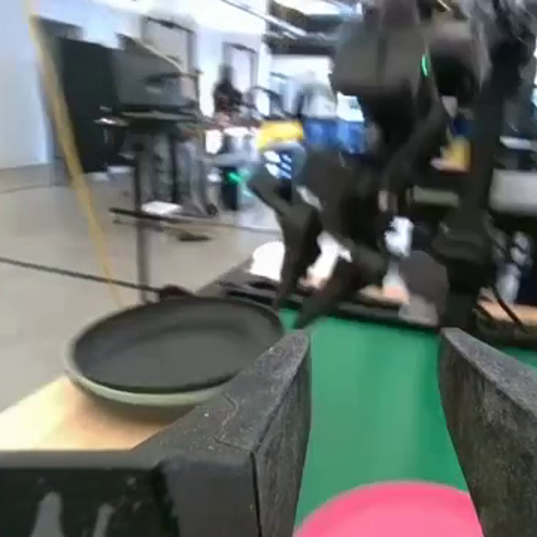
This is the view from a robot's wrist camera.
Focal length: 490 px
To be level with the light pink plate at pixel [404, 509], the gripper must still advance 20 centimeters.
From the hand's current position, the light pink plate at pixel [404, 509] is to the right.
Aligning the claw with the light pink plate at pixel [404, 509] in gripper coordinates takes 5 centimeters right and 25 centimeters down.
